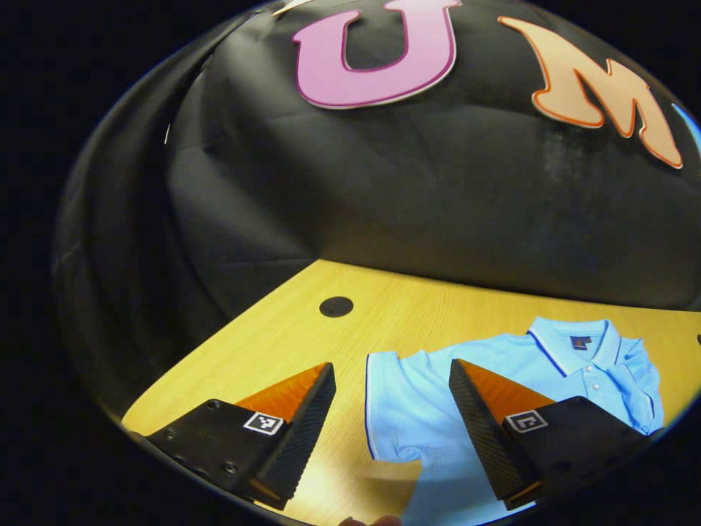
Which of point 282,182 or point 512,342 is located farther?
point 282,182

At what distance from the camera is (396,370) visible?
0.221 metres

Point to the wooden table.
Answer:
(394,307)

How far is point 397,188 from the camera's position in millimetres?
311

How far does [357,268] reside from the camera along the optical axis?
0.448 meters

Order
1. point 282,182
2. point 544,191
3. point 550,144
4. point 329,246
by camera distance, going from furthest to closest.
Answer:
point 329,246 > point 282,182 > point 544,191 > point 550,144

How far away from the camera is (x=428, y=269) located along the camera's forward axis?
1.246ft

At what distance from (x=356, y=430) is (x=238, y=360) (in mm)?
176

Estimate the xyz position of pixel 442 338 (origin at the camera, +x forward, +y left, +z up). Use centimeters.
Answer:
(26.7, -11.4, -11.1)

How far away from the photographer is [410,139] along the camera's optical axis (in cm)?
26.0

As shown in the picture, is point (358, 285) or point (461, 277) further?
point (358, 285)

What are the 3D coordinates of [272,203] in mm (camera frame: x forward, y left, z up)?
(427, 155, 130)

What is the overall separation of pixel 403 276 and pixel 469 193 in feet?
0.673

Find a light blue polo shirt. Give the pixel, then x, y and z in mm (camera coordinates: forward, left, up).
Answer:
[423, 409], at (172, -62, -158)

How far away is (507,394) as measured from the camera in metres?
0.080

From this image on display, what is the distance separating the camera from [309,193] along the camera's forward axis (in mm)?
381

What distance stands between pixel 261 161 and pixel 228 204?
151 mm

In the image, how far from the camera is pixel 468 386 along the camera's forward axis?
3.85 inches

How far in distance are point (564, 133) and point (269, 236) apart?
54.8 centimetres
